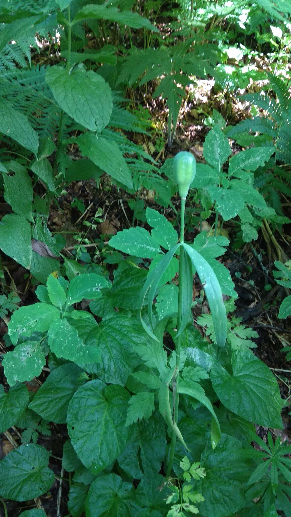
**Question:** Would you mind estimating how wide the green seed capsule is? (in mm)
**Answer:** 15 millimetres

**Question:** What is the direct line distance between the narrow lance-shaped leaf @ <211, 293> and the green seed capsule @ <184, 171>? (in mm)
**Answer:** 93 millimetres

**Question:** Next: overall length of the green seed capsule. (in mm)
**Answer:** 33 millimetres

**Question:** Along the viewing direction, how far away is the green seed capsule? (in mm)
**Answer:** 319 millimetres

